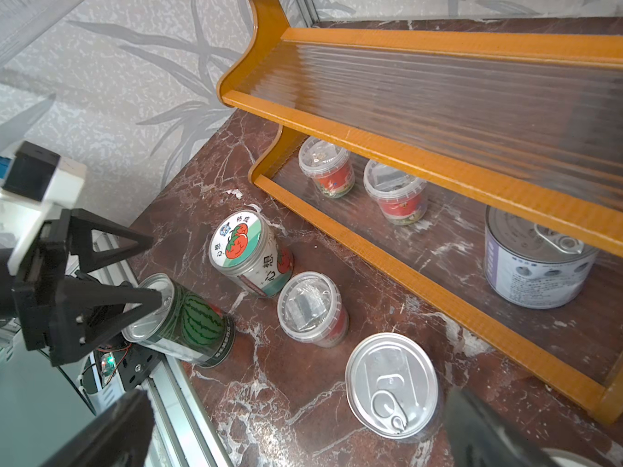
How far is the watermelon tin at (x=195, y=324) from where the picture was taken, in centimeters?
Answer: 36.1 cm.
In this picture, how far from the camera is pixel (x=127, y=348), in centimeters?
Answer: 47.9 cm.
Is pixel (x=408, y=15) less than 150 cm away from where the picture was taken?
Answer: Yes.
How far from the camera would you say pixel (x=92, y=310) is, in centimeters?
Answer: 25.9 cm.
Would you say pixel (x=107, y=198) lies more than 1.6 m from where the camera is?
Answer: No.
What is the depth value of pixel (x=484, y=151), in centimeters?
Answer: 22.5 cm.
